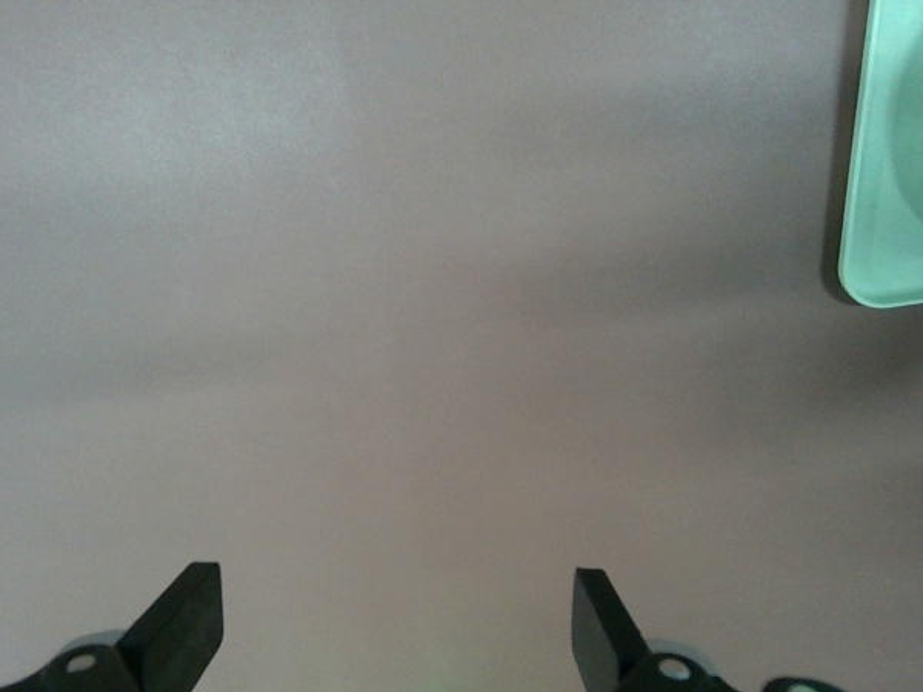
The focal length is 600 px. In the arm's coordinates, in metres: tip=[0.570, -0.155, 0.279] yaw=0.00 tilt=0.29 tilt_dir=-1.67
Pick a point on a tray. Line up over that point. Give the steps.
Tray: pixel (885, 185)
Where the gripper would land: (431, 315)
Gap right in the image ≈ 0.297 m
Gap up in the image ≈ 0.087 m
Image right, in the arm's axes = (cos(yaw), sin(yaw)) = (cos(0.00), sin(0.00)) = (1.000, 0.000)
Image up, in the arm's axes = (-sin(yaw), cos(yaw)) = (0.000, 1.000)
Move = gap right × image right + gap up × image up = 0.297 × (1.000, 0.000) + 0.087 × (0.000, 1.000) = (0.297, 0.087) m
New position = tip + move = (0.570, -0.155) + (0.297, 0.087) = (0.867, -0.068) m
Length of the move = √(0.297² + 0.087²) = 0.309 m
Lined up already (within 0.02 m)? 0.309 ≥ 0.02, so no
